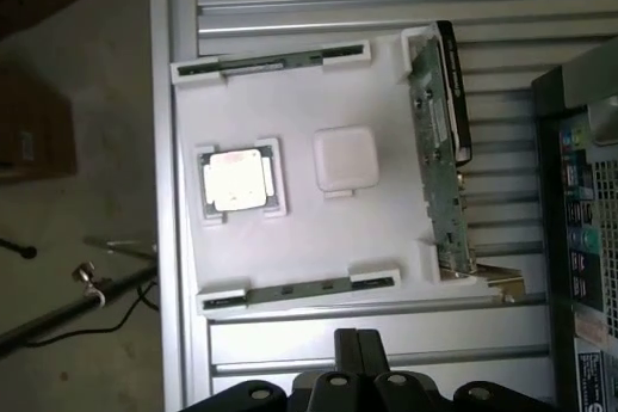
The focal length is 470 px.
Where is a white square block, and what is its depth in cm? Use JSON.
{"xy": [345, 159], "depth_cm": 21.3}
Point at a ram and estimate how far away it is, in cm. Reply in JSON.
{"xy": [282, 60], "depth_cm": 34.4}
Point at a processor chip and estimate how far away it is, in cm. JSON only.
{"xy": [235, 178], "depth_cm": 34.3}
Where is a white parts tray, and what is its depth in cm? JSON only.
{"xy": [300, 245], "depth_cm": 35.3}
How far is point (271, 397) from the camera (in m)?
0.098
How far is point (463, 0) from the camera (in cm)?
37.2
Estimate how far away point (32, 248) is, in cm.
121.9
